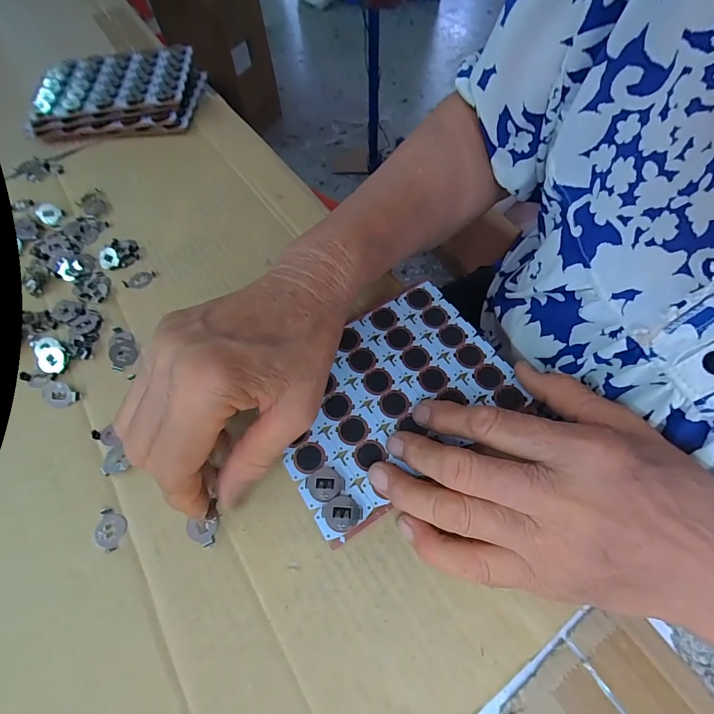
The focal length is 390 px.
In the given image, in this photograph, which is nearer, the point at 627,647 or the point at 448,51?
the point at 627,647

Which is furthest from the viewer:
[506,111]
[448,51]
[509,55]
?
[448,51]

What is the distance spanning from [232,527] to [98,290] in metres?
0.207

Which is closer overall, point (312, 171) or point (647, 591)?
point (647, 591)

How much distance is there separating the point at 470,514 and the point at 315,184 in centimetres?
162.4

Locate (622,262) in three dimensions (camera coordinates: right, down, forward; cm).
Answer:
(14.4, -5.1, 21.1)

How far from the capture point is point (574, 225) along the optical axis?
22.8 cm

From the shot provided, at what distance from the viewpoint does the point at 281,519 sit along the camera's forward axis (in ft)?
0.695

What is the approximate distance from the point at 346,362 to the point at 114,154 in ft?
1.081

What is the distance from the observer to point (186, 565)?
20.3 centimetres

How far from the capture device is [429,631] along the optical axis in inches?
7.26

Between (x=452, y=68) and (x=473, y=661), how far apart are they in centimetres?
265.0

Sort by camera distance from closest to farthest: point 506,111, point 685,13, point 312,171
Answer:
point 685,13, point 506,111, point 312,171

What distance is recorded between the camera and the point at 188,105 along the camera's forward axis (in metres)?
0.400

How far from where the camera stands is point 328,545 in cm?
20.4

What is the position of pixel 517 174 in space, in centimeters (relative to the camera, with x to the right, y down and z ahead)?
(12.0, -13.7, 29.1)

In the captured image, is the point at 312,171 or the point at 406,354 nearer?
the point at 406,354

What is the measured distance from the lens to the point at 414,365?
251 millimetres

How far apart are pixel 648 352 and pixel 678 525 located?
8.7 centimetres

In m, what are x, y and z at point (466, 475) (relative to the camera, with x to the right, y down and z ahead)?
(0.049, 0.053, 0.173)

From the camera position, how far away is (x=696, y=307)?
7.24 inches

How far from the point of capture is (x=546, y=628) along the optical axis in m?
0.185

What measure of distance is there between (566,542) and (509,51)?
0.266m
